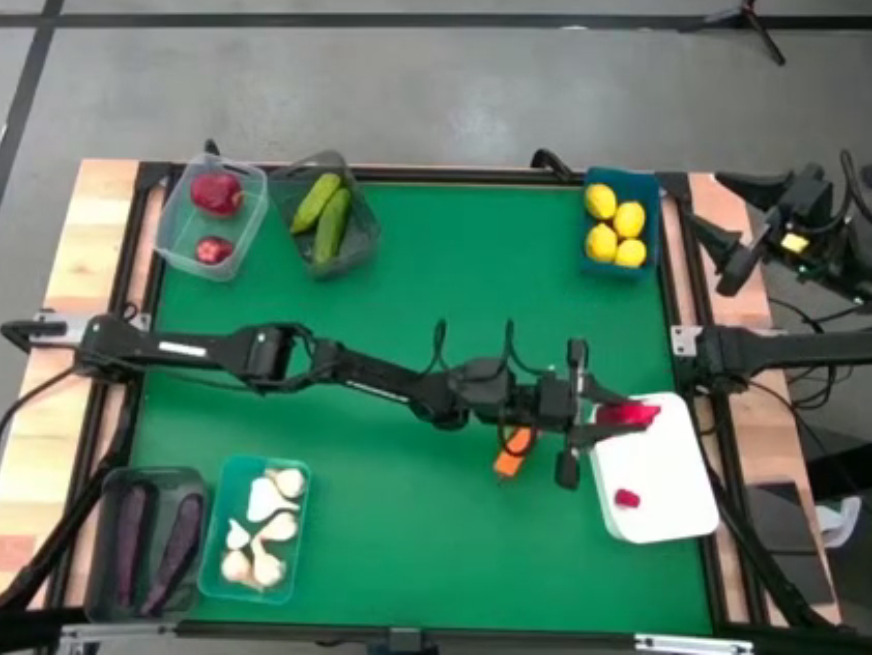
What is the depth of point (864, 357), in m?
0.86
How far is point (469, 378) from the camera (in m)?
0.80
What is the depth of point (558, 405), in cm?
76.4
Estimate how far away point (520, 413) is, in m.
0.83
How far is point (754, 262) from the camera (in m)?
0.69
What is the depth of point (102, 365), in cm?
91.1
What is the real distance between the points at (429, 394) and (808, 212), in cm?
47.4
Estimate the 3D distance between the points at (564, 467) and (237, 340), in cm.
43.7
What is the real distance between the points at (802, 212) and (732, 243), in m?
0.07
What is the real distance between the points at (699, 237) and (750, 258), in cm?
7.6
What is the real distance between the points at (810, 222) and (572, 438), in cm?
35.0
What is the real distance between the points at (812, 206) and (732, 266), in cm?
9.3
